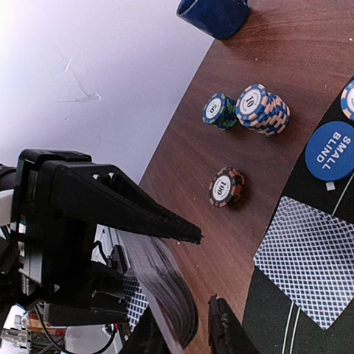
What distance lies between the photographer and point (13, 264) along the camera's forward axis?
0.260 ft

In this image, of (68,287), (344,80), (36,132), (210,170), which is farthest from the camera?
(36,132)

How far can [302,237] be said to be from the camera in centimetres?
16.8

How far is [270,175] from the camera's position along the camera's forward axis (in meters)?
0.22

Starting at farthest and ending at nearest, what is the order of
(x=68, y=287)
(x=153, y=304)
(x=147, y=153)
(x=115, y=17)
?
(x=147, y=153), (x=115, y=17), (x=68, y=287), (x=153, y=304)

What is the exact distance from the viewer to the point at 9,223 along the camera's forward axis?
0.379 feet

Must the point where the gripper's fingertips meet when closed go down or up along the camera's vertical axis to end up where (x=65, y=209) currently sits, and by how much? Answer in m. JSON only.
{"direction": "up", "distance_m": 0.038}

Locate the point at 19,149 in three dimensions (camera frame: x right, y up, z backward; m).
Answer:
(-0.324, 0.054, -0.443)

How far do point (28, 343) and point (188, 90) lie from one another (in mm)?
3317

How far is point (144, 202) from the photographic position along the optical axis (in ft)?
0.50

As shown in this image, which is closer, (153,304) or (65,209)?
(153,304)

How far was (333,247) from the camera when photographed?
0.14 meters

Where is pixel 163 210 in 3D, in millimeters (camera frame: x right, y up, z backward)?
(-8, -20, -147)

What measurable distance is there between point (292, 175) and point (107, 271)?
0.537ft

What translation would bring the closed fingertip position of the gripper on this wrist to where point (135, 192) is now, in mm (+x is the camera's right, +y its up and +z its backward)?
(-30, 44, -62)

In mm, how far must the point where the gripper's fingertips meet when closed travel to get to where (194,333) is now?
11

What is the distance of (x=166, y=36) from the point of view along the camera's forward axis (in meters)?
0.43

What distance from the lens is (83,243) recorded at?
0.530ft

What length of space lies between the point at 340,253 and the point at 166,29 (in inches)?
17.85

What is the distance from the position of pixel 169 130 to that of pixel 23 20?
346 millimetres

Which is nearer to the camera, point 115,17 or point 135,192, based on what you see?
point 135,192

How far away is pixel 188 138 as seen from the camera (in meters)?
0.37

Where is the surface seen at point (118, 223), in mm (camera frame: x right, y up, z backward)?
(-28, -22, -116)

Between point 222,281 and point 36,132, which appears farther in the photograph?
point 36,132

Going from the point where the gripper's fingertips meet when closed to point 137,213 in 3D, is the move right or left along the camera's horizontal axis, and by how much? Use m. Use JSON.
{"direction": "left", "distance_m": 0.023}

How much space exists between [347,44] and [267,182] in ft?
0.51

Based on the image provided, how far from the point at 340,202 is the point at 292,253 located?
0.173 ft
